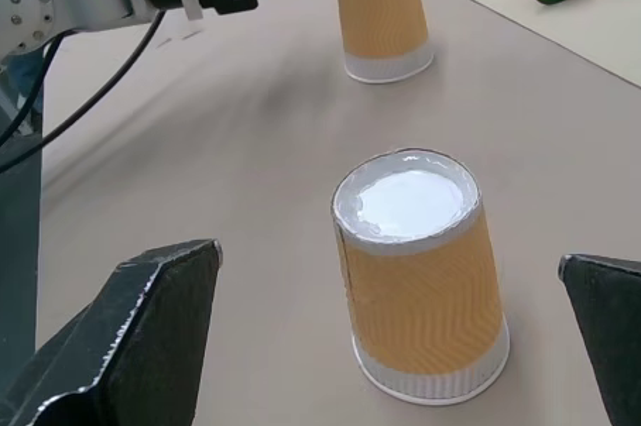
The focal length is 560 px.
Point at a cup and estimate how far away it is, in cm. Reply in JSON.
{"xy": [422, 282], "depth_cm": 19.2}
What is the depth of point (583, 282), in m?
0.097
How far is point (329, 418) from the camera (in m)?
0.236
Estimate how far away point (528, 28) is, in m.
0.456
